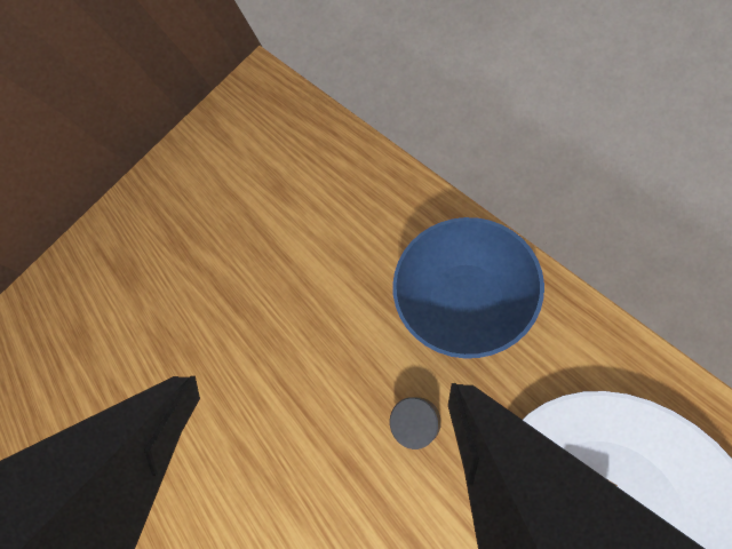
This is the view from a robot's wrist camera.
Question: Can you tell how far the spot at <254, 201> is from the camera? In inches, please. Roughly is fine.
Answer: About 17 in from the camera.

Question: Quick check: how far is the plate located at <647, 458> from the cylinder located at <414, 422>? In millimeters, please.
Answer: The distance is about 163 mm.

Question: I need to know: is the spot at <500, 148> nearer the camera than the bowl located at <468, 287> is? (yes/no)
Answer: no

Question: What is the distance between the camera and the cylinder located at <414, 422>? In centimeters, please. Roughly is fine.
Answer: Maybe 29 cm.

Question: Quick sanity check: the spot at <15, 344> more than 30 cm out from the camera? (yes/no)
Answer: yes

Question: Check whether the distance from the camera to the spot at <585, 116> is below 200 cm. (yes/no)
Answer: yes

